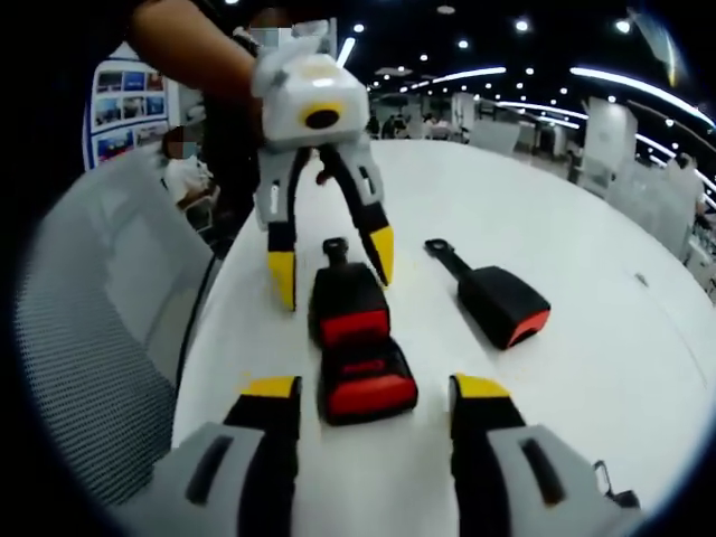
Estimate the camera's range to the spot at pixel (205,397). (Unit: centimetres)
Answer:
About 13 centimetres.
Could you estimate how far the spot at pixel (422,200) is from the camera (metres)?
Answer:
About 0.40 metres.
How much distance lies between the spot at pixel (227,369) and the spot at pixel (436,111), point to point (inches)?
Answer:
About 257 inches.
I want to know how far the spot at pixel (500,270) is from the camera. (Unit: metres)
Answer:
About 0.18 metres.
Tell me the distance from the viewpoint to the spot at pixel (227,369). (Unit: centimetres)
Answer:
About 15 centimetres.
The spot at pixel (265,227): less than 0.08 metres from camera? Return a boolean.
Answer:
False
